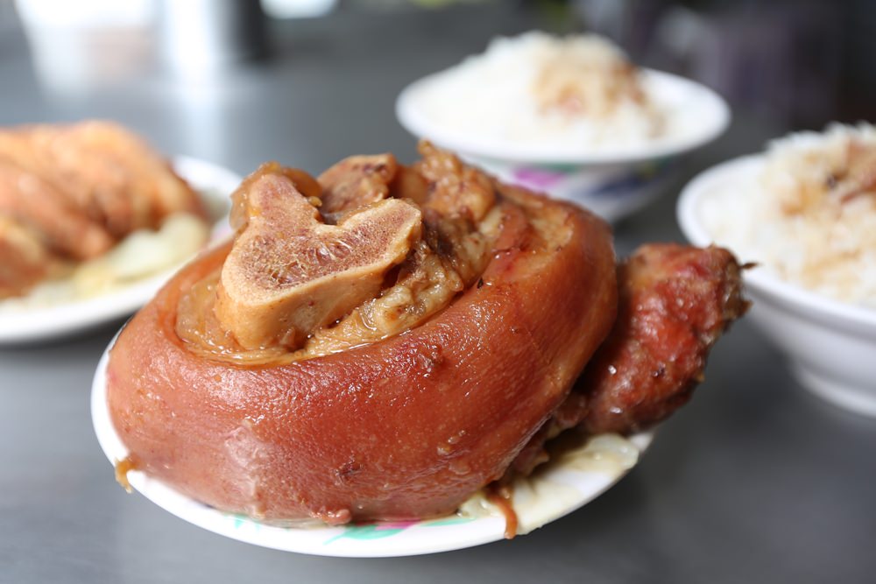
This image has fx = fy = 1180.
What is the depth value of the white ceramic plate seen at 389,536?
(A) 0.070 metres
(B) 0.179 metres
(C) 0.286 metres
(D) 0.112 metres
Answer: (C) 0.286 metres
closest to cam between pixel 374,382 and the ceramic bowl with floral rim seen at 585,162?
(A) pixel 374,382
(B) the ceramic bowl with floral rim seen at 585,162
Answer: (A) pixel 374,382
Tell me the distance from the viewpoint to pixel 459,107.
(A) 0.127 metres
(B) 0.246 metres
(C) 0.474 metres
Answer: (C) 0.474 metres
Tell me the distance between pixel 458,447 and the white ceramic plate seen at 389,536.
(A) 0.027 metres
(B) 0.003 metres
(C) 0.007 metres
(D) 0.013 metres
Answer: (A) 0.027 metres
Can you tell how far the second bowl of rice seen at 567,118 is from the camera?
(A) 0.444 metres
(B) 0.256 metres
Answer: (A) 0.444 metres
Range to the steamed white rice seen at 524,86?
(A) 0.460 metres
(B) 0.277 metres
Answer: (A) 0.460 metres
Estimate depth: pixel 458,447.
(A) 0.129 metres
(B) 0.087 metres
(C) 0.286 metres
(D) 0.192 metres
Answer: (C) 0.286 metres
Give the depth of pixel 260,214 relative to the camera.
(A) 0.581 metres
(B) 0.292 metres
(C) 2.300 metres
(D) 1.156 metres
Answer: (B) 0.292 metres
